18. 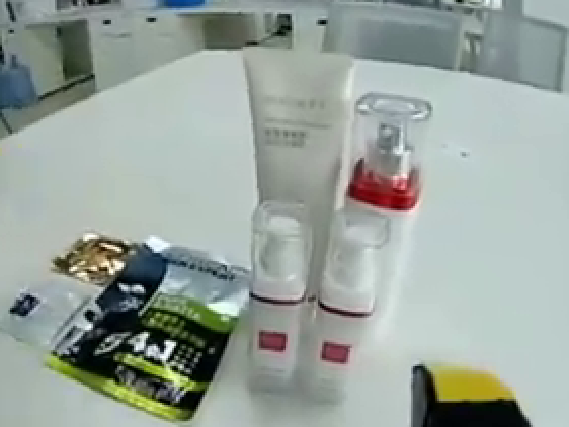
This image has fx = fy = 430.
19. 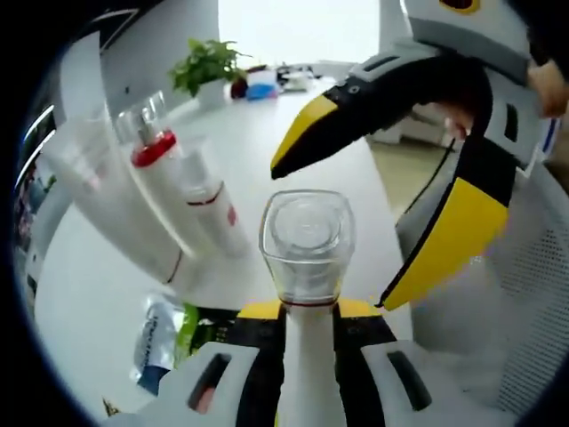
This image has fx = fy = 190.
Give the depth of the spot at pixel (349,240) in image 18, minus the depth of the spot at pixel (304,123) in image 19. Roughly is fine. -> 111 mm
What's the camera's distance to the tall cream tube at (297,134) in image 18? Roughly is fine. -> 227 mm
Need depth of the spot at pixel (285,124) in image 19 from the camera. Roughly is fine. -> 423 mm
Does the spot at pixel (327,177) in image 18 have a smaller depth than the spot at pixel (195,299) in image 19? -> No
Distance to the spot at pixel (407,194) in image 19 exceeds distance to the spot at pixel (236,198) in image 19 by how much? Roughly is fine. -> 1044 mm
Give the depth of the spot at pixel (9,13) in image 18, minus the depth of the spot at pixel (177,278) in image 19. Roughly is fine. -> 2860 mm
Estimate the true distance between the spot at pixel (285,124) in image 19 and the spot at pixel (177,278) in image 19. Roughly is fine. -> 410 mm
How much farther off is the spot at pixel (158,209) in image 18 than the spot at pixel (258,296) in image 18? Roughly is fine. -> 221 mm
